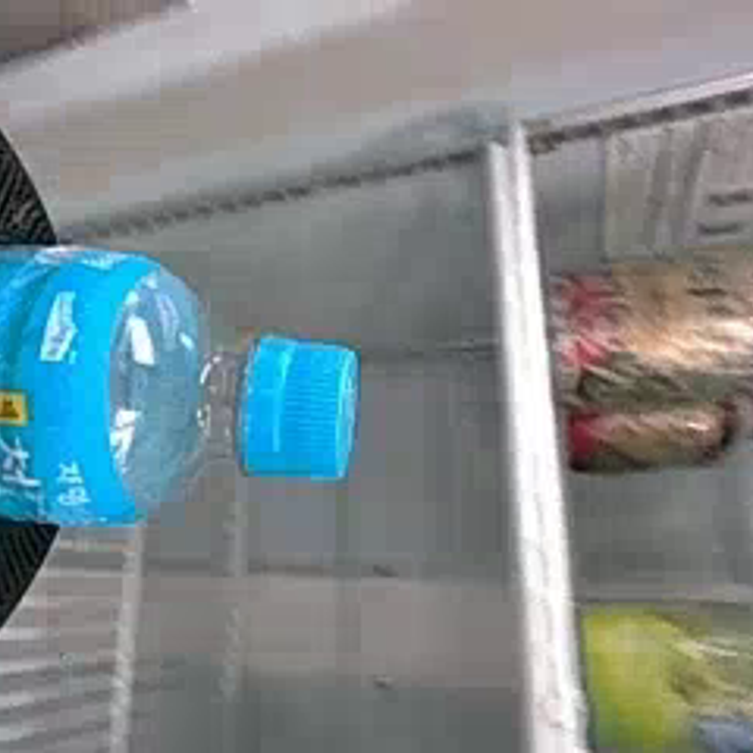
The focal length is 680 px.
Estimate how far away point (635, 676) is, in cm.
25.0
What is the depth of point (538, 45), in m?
0.260
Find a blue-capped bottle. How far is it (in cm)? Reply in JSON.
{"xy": [10, 384], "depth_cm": 13.8}
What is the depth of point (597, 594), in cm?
51.8
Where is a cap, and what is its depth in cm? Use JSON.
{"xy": [302, 371], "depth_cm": 15.4}
